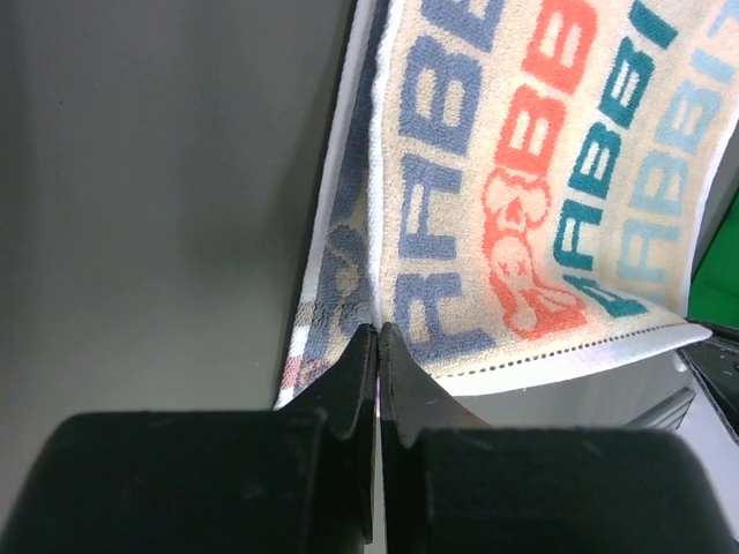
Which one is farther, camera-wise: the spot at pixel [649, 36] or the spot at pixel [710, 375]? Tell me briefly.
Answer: The spot at pixel [710, 375] is further.
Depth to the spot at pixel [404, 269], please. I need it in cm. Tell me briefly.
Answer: Estimated at 17.2 cm.
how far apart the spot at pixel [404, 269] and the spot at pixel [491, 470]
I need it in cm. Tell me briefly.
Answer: It comes to 14.1 cm.
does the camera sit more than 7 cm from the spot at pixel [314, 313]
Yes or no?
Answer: Yes
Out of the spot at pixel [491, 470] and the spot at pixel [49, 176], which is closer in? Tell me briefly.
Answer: The spot at pixel [491, 470].
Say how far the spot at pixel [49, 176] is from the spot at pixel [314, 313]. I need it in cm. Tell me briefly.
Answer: Roughly 8.9 cm.
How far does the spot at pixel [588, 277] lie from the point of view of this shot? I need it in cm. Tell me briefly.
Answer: 25.2 cm or so.
